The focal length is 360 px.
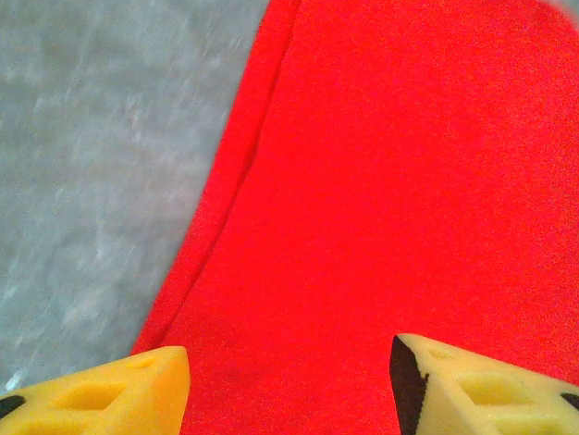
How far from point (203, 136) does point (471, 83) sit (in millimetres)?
197

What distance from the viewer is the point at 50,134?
180 millimetres

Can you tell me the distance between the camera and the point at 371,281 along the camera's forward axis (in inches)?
9.05

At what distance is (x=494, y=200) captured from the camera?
0.868 feet

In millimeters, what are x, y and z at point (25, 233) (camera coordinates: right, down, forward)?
(-129, 8, 175)

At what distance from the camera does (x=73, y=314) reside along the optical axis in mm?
179

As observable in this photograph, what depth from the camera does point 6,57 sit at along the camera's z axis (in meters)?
0.18

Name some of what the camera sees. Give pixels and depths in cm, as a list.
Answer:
- red cloth (400, 181): 24.0 cm

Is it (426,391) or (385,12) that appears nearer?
(426,391)

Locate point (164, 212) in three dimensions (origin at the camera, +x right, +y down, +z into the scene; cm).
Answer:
(-6.8, -0.3, 19.6)

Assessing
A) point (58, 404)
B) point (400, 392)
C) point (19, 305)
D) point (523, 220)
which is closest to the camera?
point (58, 404)

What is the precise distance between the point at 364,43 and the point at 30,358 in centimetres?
26.2

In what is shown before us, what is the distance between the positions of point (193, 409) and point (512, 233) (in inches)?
9.67

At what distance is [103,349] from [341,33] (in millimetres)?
233

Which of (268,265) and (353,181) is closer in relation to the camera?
(268,265)

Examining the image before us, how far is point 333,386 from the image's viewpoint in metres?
0.22

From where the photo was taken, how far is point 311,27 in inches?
9.01

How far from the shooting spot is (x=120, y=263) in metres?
0.19
